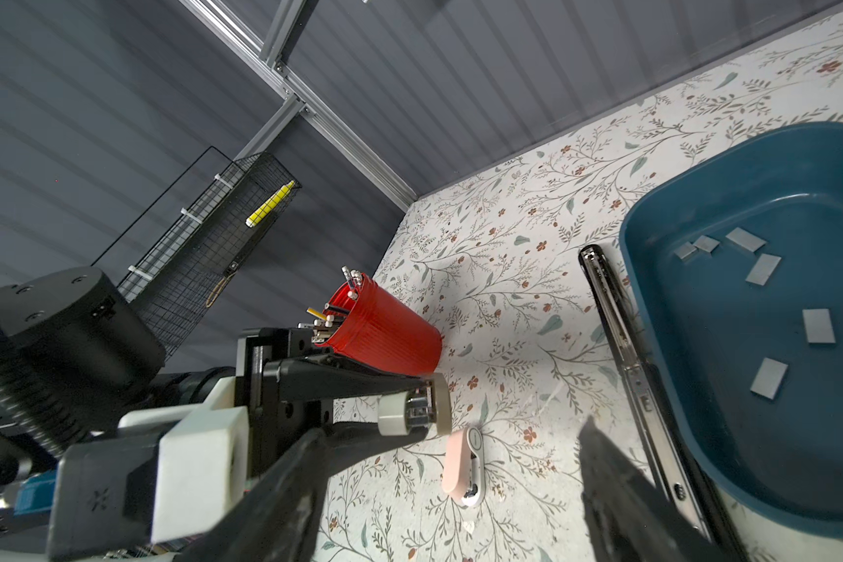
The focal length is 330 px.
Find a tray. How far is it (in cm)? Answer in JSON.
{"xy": [827, 456], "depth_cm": 19.5}
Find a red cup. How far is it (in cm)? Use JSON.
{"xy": [385, 335], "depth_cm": 44.1}
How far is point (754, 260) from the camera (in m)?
0.275
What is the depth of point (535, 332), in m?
0.398
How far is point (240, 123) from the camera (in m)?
0.732
